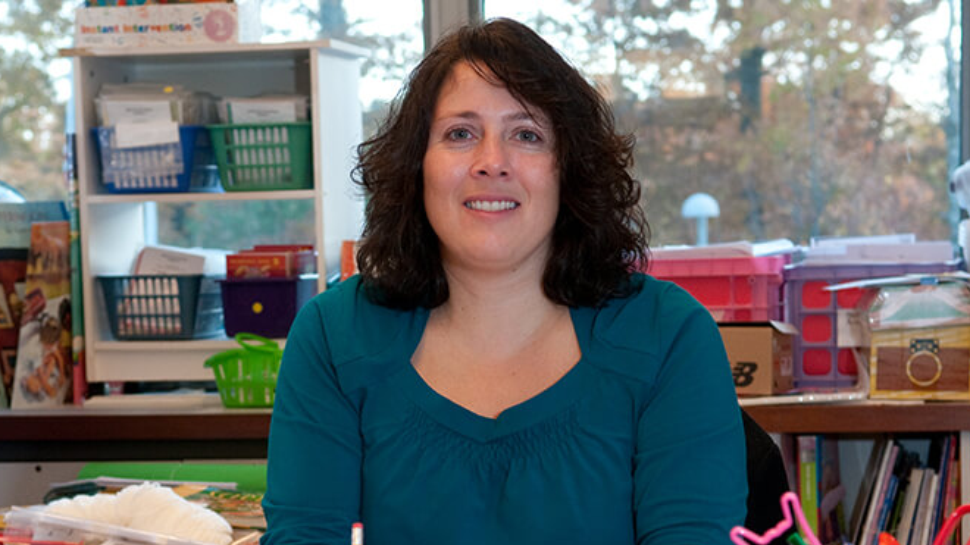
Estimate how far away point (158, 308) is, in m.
3.082
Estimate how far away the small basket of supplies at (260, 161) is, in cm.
302.9
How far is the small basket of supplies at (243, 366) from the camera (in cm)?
290.2
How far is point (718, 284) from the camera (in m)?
2.900
